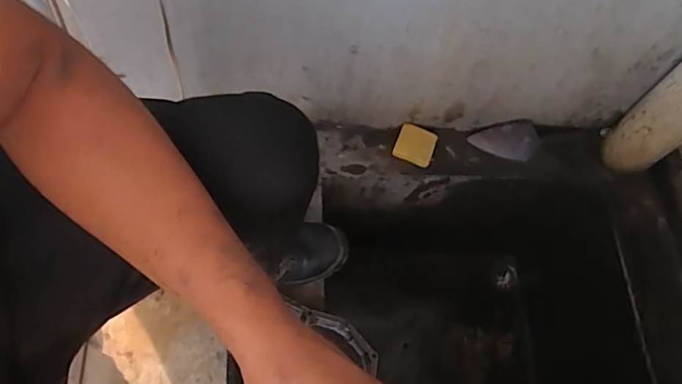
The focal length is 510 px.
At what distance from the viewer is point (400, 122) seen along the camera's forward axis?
3.421ft

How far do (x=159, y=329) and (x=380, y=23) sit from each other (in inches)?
39.05

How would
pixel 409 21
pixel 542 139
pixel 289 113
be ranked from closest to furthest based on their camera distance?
pixel 289 113
pixel 409 21
pixel 542 139

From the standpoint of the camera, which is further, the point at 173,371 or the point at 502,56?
the point at 173,371

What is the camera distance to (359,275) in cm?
149.2

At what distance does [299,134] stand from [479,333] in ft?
3.682

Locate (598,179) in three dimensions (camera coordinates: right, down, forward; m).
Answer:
(0.543, -0.025, 1.082)

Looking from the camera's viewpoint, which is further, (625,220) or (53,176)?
(625,220)

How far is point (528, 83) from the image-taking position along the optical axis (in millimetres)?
924

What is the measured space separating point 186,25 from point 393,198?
0.553 m

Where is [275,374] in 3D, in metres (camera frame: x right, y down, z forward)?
(-0.039, 0.109, 0.307)

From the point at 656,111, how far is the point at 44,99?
94.0cm

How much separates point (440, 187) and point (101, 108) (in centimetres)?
83.9

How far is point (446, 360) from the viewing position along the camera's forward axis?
1.360m

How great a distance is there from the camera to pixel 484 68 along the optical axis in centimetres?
88.5

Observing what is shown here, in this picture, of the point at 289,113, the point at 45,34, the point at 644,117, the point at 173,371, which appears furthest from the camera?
the point at 173,371

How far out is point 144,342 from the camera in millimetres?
1321

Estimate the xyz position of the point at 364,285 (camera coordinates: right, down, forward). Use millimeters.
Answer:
(69, 270, 1482)

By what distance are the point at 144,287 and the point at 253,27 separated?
0.475 metres

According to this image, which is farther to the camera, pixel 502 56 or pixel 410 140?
pixel 410 140

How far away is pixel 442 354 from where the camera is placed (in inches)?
54.03

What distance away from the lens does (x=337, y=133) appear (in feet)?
3.478

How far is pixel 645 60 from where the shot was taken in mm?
888
